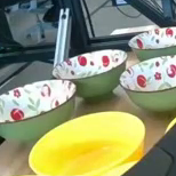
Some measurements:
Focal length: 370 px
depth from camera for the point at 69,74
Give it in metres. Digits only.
0.568
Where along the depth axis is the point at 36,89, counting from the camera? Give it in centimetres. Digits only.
52.3
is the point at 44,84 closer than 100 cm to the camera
Yes
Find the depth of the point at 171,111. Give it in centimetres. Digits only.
44.9
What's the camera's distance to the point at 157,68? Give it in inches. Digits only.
19.7
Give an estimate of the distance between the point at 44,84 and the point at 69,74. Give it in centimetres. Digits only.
5.5
